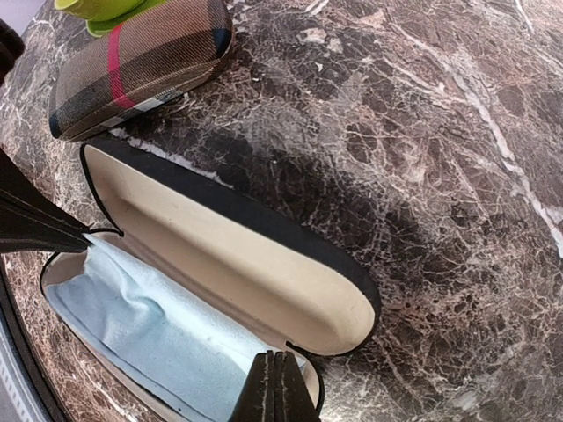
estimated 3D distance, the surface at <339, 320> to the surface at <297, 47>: 139 mm.
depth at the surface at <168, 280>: 130 mm.
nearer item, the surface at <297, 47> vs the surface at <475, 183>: The surface at <475, 183>.
